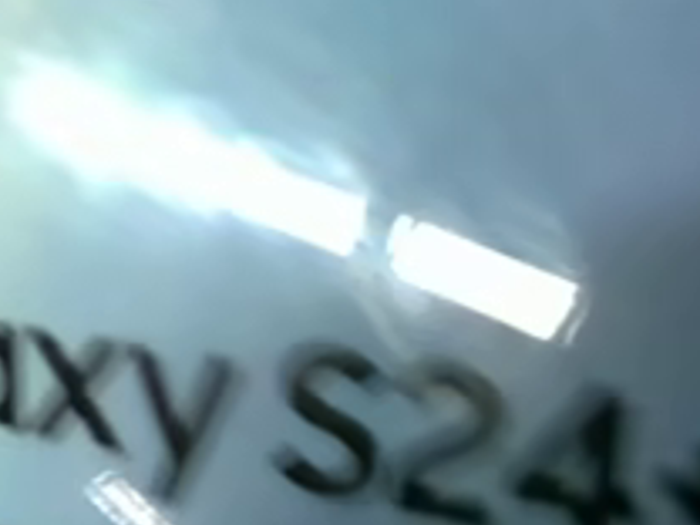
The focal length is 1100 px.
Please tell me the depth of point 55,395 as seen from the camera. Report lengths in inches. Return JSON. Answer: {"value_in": 2.5}
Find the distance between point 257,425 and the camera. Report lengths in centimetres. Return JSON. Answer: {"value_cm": 6.1}
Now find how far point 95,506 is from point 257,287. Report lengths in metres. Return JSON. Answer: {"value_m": 0.017}
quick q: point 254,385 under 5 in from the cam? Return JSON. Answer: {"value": true}
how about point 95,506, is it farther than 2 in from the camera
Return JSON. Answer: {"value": true}
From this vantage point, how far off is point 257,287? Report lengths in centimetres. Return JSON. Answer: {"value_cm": 6.0}
